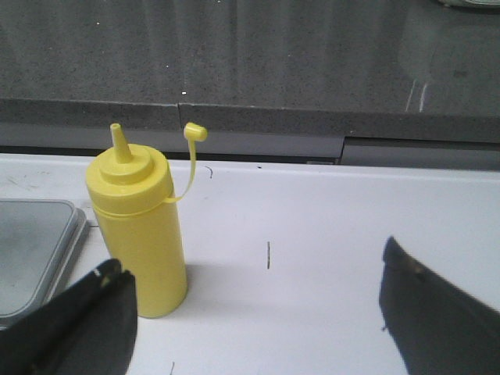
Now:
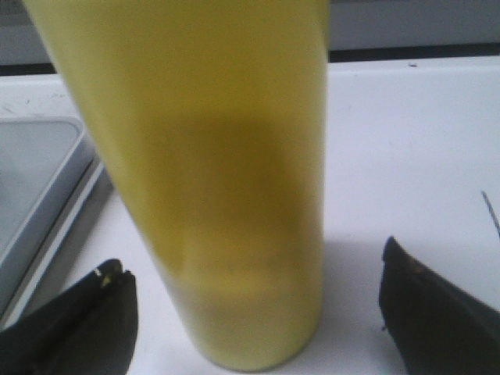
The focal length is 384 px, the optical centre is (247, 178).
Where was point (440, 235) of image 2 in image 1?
[244, 262]
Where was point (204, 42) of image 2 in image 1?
[138, 223]
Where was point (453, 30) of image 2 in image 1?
[279, 150]
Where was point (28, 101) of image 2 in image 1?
[25, 176]
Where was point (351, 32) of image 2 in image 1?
[226, 146]
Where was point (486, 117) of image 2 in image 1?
[284, 202]
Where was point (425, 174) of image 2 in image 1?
[247, 232]
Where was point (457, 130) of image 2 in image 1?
[269, 208]
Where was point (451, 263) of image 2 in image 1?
[244, 274]
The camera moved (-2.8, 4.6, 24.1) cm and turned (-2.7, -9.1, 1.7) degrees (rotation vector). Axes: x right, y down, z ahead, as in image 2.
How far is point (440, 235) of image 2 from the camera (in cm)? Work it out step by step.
Match in image 1: (244, 262)
Lens distortion: small
Corrected for the turn = (244, 262) rotated by (2.7, 9.1, -1.7) degrees = (307, 243)
Parallax in x = 307 - 440 = -133 px
Pixels from centre = 307 - 247 = 60 px
Depth = (focal length * move right - pixels from centre * move ahead) / parallax = (384 * (-2.8) - 60 * 24.1) / (-133) = (-1075.2 - 1446) / (-133) = -2521.2 / (-133) = 19.0 cm
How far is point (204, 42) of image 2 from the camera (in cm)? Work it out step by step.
Match in image 1: (138, 223)
Lens distortion: small
Corrected for the turn = (138, 223) rotated by (2.7, 9.1, -1.7) degrees = (203, 206)
Parallax in y = 206 - 42 = 164 px
Pixels from centre = 206 - 178 = 28 px
Depth = (focal length * move down - pixels from centre * move ahead) / parallax = (384 * 4.6 - 28 * 24.1) / 164 = (1766.4 - 674.8) / 164 = 1091.6 / 164 = 6.7 cm
